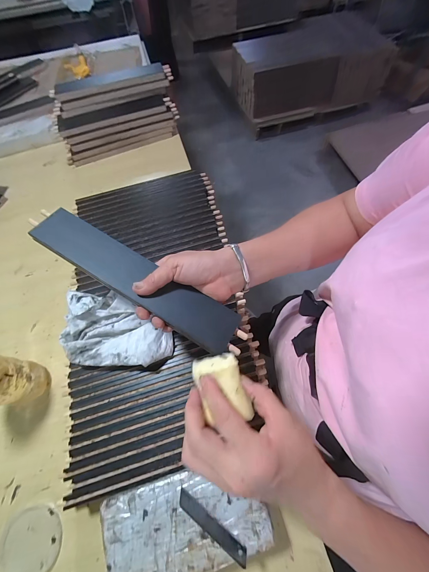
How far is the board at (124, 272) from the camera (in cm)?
30.1
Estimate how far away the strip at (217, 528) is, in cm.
29.2
